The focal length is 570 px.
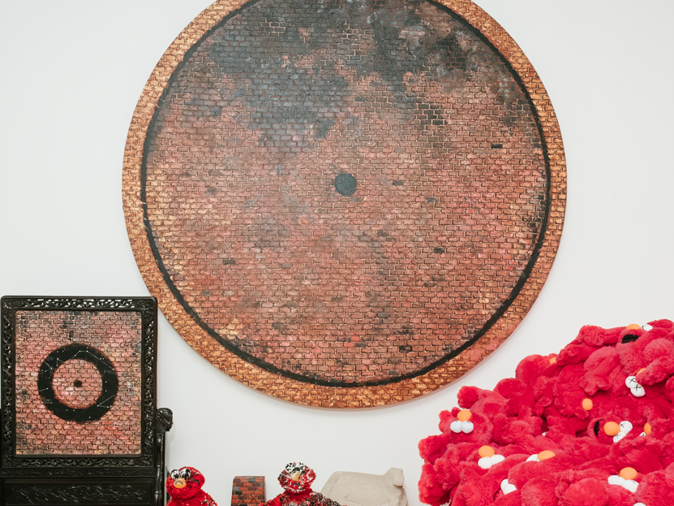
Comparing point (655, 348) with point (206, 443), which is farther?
point (206, 443)

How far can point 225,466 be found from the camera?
204 cm

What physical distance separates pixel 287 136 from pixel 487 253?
0.82 m

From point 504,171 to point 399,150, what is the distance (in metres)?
0.38

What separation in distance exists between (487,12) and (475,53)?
174 millimetres

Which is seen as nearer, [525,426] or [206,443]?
[525,426]

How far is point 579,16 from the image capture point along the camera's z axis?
2062 mm

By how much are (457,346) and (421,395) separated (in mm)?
220

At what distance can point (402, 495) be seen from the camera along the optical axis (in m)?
1.92

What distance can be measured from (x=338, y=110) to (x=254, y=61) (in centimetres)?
34

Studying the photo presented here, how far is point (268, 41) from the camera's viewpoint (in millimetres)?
2046

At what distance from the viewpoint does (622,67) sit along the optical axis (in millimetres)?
2056

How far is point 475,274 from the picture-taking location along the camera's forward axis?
1.99m

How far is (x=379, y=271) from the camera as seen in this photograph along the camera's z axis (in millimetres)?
2001

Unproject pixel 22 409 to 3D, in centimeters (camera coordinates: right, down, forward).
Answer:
(-105, 52, 196)

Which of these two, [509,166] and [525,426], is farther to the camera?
[509,166]

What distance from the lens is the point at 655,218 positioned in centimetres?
205

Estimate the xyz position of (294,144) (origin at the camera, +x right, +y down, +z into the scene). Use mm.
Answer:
(-148, -379, 2025)

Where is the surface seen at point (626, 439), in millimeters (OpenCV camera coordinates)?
(760, 490, 1428)

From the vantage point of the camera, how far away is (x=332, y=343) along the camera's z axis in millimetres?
1997

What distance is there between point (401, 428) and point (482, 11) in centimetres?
153
